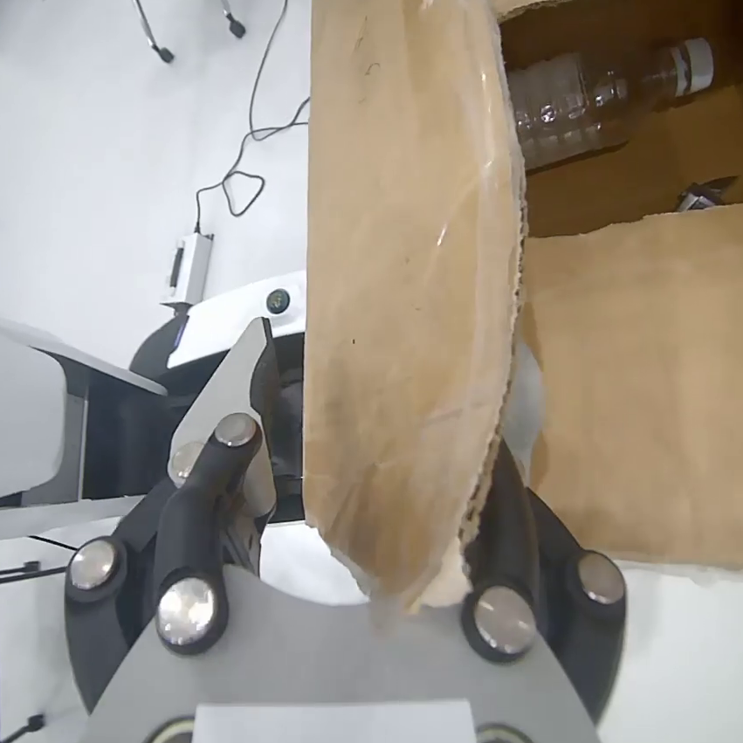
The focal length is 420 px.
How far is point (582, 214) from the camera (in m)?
0.275
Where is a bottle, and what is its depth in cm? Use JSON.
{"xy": [574, 102], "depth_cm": 27.1}
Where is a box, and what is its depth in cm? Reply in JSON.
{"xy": [738, 364], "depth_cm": 11.0}
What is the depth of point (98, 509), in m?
0.561
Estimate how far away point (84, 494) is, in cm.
66.3
